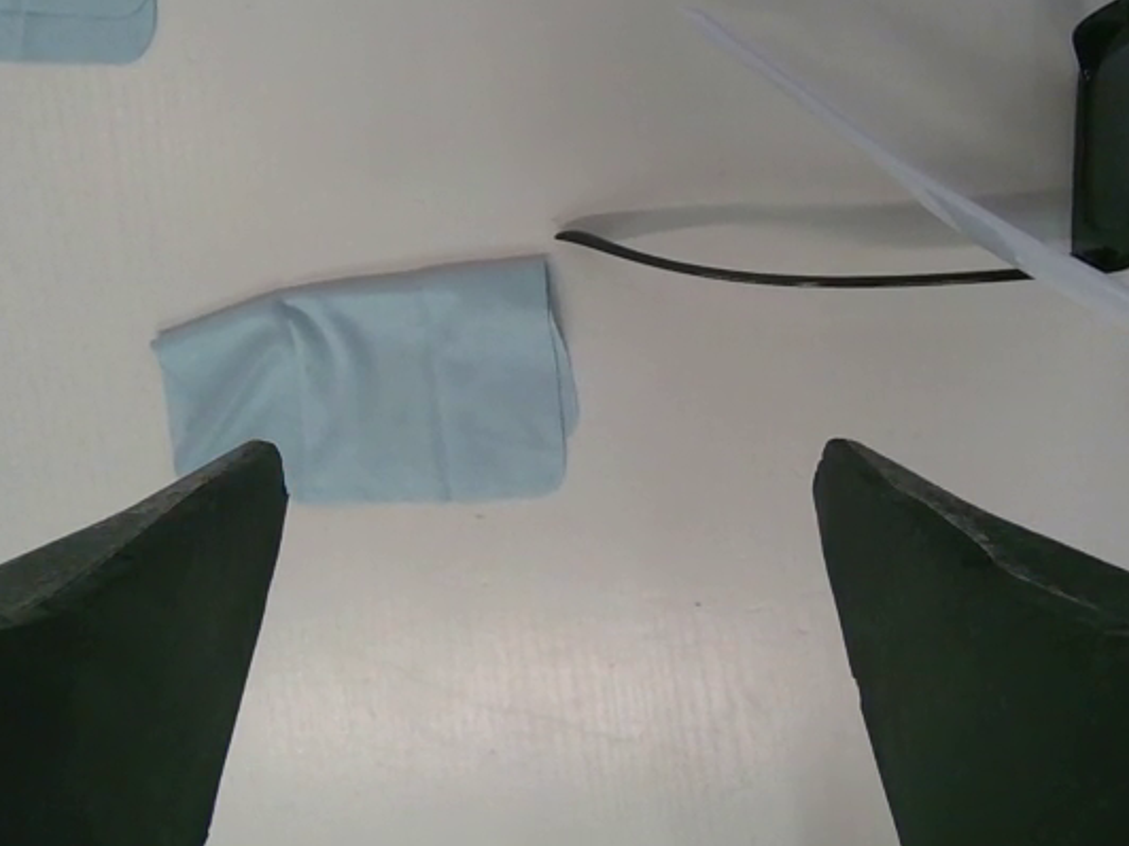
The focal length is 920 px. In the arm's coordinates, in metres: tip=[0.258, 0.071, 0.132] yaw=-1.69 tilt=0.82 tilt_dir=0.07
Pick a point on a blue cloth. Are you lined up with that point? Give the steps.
Blue cloth: pixel (391, 374)
Where the gripper would land if lowered straight down: (635, 369)
Gap right in the image ≈ -0.076 m
Gap up in the image ≈ -0.002 m
Image right, in the arm's axes = (cos(yaw), sin(yaw)) = (cos(-1.69), sin(-1.69)) = (-0.119, -0.993)
Image up, in the arm's axes = (-sin(yaw), cos(yaw)) = (0.993, -0.119)
Move = gap right * image right + gap up * image up = -0.076 * (-0.119, -0.993) + (-0.002) * (0.993, -0.119) = (0.007, 0.076) m
New position = tip + move = (0.258, 0.071) + (0.007, 0.076) = (0.265, 0.147) m
Length of the move = sqrt(0.007^2 + 0.076^2) = 0.076 m
Lined up (within 0.02 m)? 0.076 >= 0.02, so no
